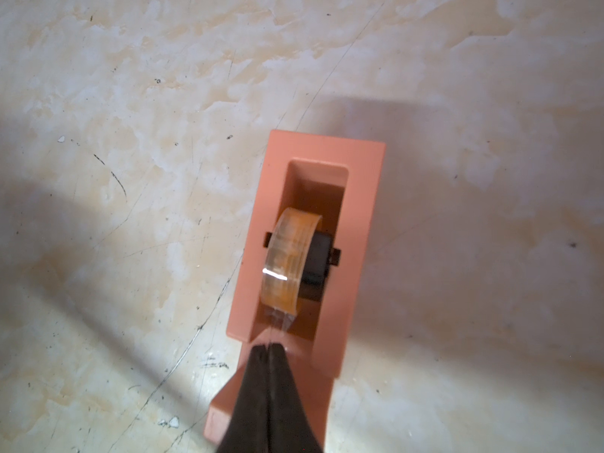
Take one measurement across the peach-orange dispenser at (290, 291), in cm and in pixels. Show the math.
Physical span: about 4.4 cm
Edge pixels: (237, 280), (354, 305)
Apparent span = sqrt((354 - 237)^2 + (305 - 280)^2) = 120 px
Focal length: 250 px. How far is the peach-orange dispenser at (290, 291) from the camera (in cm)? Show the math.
Distance = focal length * physical span / apparent span = 250 * 4.4 / 120 = 9.2 cm
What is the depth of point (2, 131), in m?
0.242
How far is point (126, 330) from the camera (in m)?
0.179
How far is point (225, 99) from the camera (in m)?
0.178
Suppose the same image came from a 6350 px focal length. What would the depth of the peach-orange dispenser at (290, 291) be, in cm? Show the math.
Distance = focal length * physical span / apparent span = 6350 * 4.4 / 120 = 232.8 cm
